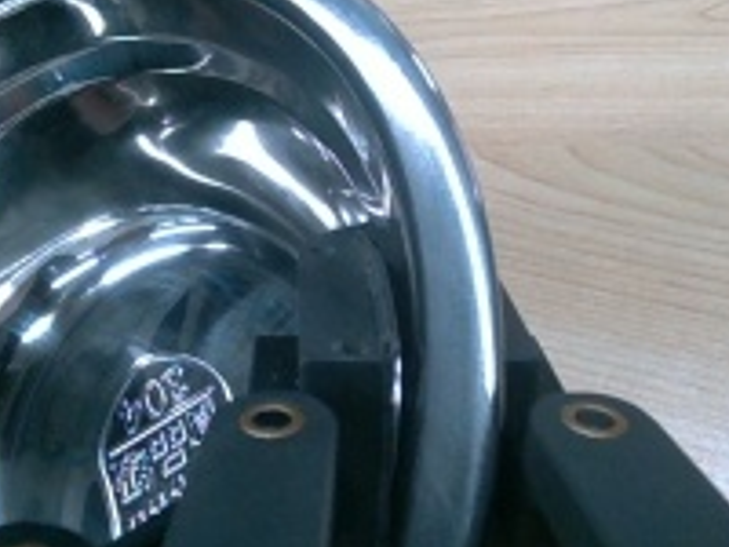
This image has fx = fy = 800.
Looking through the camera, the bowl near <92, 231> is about 0.183m away.
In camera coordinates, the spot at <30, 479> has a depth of 0.173m.
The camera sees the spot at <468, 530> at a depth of 0.073m.
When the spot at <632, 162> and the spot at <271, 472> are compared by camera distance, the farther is the spot at <632, 162>.
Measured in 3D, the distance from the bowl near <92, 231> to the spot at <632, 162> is 0.137m.
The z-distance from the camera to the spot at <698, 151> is 0.203m.
